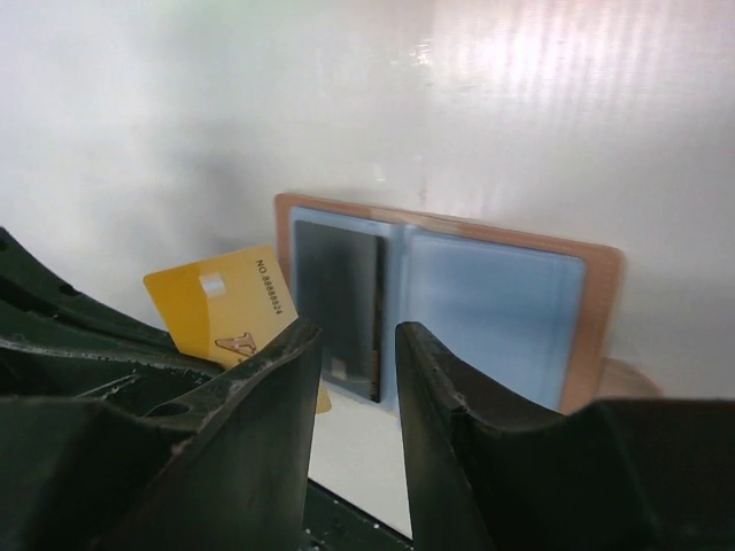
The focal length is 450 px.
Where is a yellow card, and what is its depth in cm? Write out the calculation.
Pixel: (226, 303)
Edges: (167, 329), (285, 284)
Apparent size = sqrt((285 - 167)**2 + (329 - 284)**2) = 126 px
Actual size ~ 5.3 cm
Depth = focal length * actual size / apparent size = 450 * 5.3 / 126 = 18.9 cm
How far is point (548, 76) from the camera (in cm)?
14.6
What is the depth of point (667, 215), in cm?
13.8
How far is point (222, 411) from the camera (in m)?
0.071
